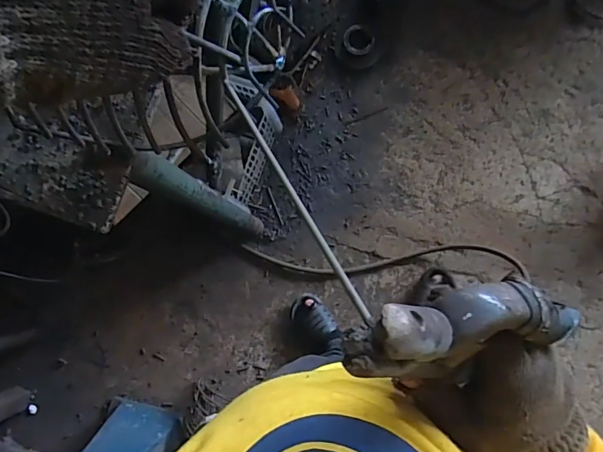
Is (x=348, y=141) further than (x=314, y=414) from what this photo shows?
Yes

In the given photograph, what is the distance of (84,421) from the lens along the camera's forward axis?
1.252 metres

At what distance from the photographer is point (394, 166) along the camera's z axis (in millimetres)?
1237

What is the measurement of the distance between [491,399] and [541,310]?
0.065 m

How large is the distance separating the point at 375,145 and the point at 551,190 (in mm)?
473

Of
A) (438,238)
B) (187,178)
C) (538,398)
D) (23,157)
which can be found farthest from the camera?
(438,238)

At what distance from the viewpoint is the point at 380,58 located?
1.258 m

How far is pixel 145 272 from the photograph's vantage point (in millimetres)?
1248

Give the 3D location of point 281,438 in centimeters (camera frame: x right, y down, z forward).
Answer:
(-1.2, 12.3, 26.2)

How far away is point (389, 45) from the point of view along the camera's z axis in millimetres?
1255

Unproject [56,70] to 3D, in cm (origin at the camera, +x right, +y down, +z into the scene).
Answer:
(-8.8, -5.6, 16.3)

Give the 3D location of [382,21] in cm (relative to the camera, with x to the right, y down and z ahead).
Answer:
(22.1, -55.7, 123.1)

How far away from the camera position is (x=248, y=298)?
4.068 ft

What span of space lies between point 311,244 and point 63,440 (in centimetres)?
85.5

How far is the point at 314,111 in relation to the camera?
1.278 m

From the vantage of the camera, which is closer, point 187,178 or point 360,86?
point 187,178

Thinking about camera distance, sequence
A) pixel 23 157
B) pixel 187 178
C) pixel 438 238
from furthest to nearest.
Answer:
pixel 438 238 > pixel 187 178 > pixel 23 157

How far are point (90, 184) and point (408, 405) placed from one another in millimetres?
297

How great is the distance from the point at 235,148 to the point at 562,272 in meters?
0.884

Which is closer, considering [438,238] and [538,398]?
[538,398]

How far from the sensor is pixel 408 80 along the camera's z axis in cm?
125.7

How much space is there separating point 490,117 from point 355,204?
435 millimetres

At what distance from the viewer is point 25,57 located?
0.152 metres
